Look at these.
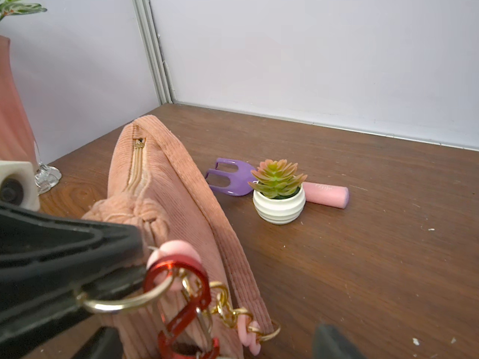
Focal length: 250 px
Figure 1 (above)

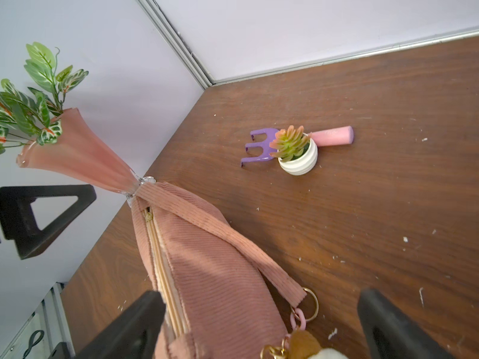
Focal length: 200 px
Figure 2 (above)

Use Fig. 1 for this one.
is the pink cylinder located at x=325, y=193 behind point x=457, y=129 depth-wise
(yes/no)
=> No
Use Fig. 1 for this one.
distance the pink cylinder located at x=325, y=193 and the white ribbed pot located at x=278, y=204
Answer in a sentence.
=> It comes to 7.3 centimeters.
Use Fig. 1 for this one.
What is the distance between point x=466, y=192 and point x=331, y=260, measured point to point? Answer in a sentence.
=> I get 20.4 centimeters.
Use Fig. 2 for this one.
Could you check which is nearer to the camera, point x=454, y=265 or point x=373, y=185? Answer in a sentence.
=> Point x=454, y=265 is in front.
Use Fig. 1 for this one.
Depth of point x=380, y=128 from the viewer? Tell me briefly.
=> Somewhere near 49.7 centimeters.
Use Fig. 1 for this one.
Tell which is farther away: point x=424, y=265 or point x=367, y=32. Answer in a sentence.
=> My answer is point x=367, y=32.
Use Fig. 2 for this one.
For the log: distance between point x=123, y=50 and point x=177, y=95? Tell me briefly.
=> Around 18.6 centimeters.
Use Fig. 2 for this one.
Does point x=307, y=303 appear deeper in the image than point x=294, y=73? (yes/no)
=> No
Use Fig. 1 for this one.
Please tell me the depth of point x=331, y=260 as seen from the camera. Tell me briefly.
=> Estimated at 28.4 centimeters.
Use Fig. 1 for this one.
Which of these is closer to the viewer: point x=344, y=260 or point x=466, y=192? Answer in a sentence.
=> Point x=344, y=260 sits closer.
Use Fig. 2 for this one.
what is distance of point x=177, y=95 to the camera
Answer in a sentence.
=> The camera is 75.1 centimeters from point x=177, y=95.
